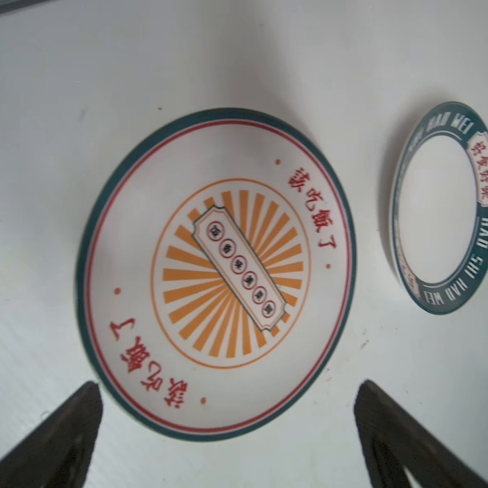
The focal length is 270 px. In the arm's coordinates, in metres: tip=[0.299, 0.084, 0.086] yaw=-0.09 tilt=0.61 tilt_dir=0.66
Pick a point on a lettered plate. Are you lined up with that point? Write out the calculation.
Lettered plate: at (216, 266)
Spot straight below the gripper: (167, 326)
Gap right in the image ≈ 0.031 m
Gap up in the image ≈ 0.029 m
Image right, in the arm's axes = (cos(yaw), sin(yaw)) = (cos(-0.09), sin(-0.09)) = (0.996, -0.090)
Image up, in the arm's axes = (-sin(yaw), cos(yaw)) = (0.090, 0.996)
Move = gap right × image right + gap up × image up = 0.031 × (0.996, -0.090) + 0.029 × (0.090, 0.996) = (0.033, 0.026) m
Goal = tip + move = (0.299, 0.084) + (0.033, 0.026) = (0.332, 0.110) m
Distance to move = √(0.033² + 0.026²) = 0.042 m
Lined up (within 0.02 m)? 0.042 ≥ 0.02, so no
